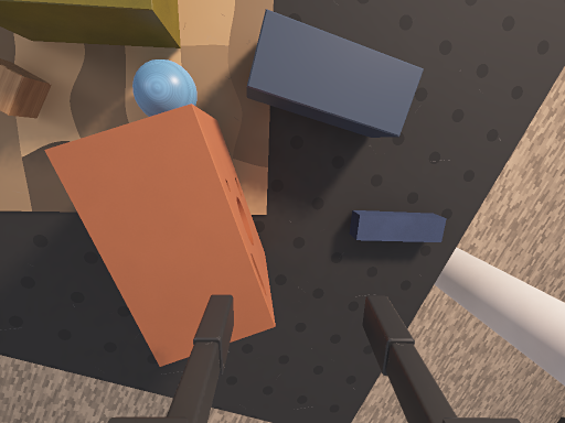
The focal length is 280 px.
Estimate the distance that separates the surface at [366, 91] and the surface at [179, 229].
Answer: 5.9 inches
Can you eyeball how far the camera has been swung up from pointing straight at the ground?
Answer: 16°
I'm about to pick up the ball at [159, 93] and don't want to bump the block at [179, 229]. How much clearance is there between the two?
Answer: 0.2 inches
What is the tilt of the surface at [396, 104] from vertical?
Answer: 90°
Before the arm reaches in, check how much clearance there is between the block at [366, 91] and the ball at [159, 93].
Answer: 1.4 inches
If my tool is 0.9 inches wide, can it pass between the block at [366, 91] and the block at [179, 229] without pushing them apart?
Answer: yes
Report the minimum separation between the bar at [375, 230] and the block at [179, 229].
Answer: 3.3 inches
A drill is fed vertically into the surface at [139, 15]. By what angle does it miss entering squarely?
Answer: 90°
